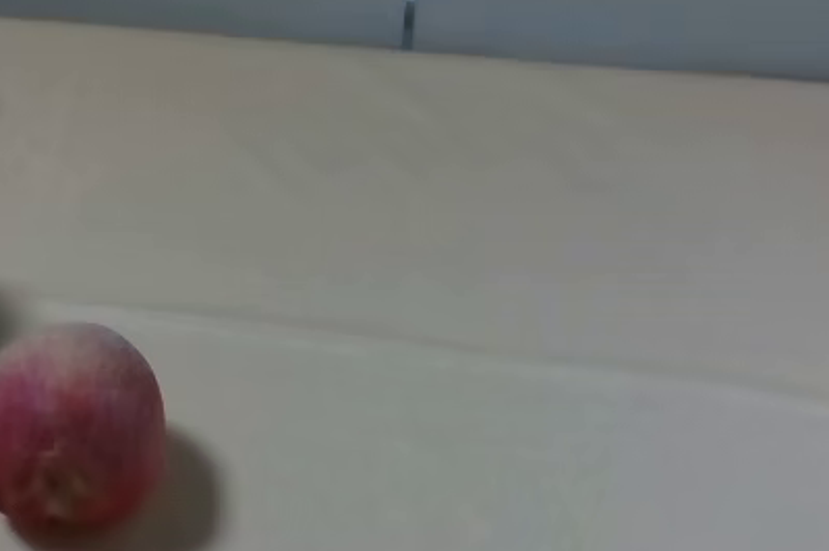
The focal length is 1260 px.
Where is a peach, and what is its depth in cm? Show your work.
Pixel: (65, 429)
Opposite edges: (66, 326), (66, 525)
Apparent span = 525 - 326 = 199 px
True span ≈ 7.0 cm
Depth = focal length · true span / apparent span = 1260 · 7.0 / 199 = 44.3 cm
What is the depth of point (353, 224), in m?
0.59
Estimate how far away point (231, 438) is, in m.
0.50
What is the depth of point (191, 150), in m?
0.62
